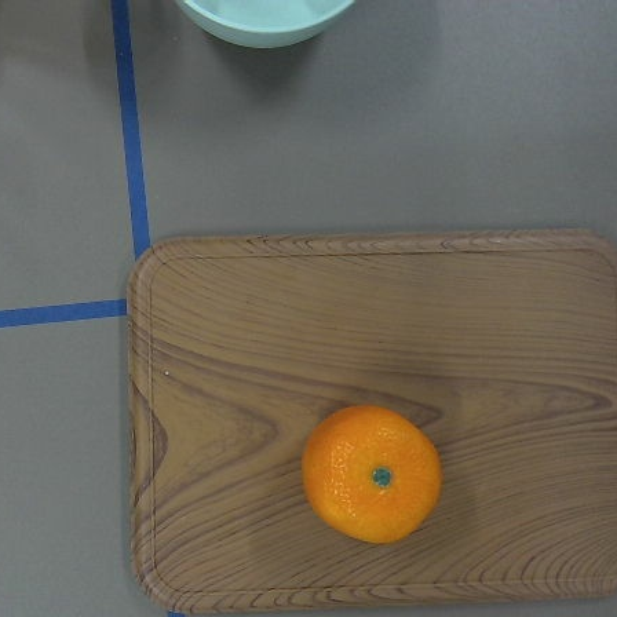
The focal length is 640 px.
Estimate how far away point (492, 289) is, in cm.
38.7
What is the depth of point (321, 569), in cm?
37.2
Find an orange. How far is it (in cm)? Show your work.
Pixel: (369, 467)
Opposite edges: (314, 430), (426, 517)
Apparent size = √((426 − 314)² + (517 − 430)²) = 142 px
Actual size ≈ 7.2 cm
Depth = focal length × actual size / apparent size = 640 × 7.2 / 142 = 32.5 cm
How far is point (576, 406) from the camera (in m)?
0.384
